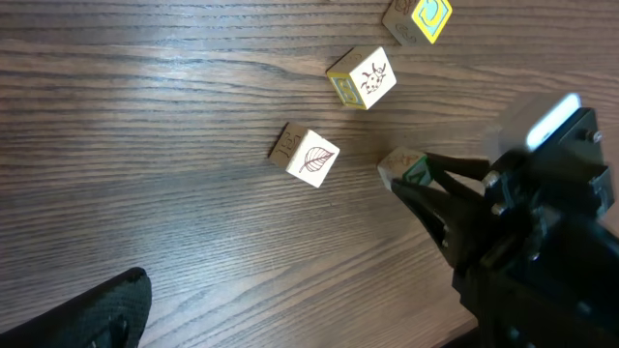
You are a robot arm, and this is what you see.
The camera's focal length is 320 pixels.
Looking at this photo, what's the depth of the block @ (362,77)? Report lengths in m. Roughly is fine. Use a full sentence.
The camera is separated from the block @ (362,77) by 0.20 m.
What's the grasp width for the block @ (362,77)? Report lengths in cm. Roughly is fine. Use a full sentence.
The breadth of the block @ (362,77) is about 4 cm.
